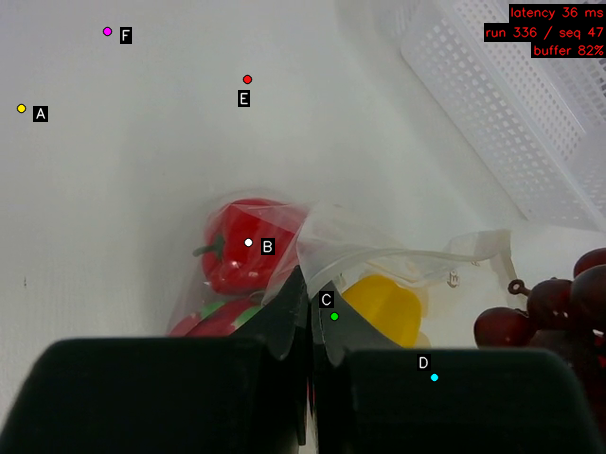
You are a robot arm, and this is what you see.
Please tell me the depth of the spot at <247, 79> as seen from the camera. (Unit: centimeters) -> Around 36 centimetres
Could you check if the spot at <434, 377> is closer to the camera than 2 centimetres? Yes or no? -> No
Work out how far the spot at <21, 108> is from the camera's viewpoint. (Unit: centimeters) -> Around 28 centimetres
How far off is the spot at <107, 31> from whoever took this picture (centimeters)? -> Around 32 centimetres
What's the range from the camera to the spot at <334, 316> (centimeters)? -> Around 9 centimetres
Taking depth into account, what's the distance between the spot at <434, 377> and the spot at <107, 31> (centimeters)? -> Around 38 centimetres
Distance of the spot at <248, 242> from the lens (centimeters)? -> Around 29 centimetres
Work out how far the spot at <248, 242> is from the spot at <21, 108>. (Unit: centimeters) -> Around 20 centimetres
